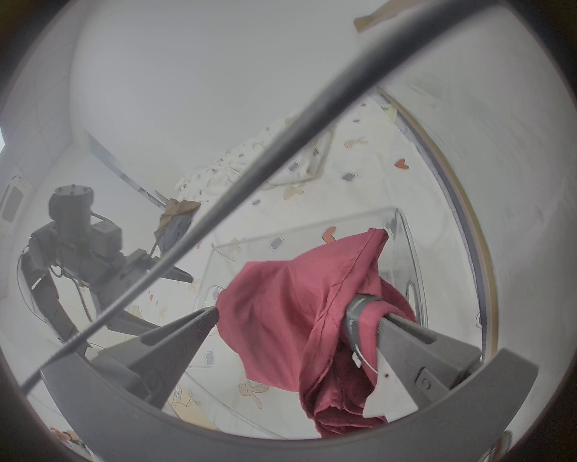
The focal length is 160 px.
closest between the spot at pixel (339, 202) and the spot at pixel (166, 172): The spot at pixel (339, 202)
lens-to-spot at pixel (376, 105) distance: 536 millimeters
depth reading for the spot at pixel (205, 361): 325 millimeters
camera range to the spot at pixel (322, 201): 408 millimeters
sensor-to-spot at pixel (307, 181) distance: 486 millimeters
